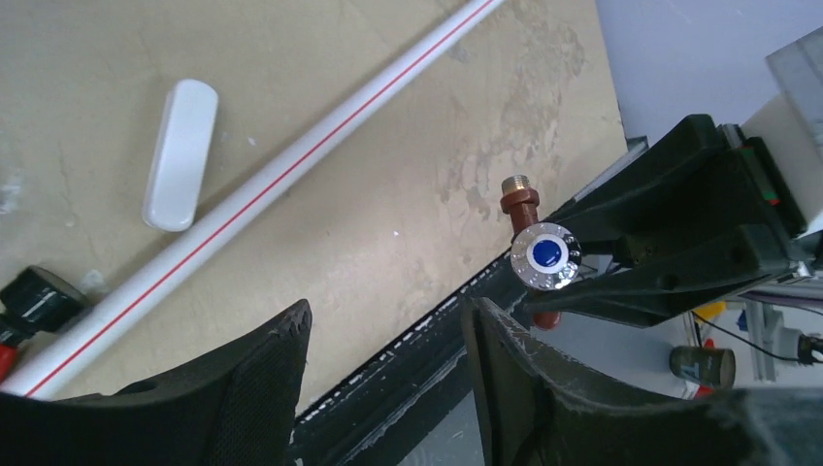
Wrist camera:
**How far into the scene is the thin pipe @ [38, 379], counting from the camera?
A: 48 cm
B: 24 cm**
B

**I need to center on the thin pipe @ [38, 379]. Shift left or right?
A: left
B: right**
A

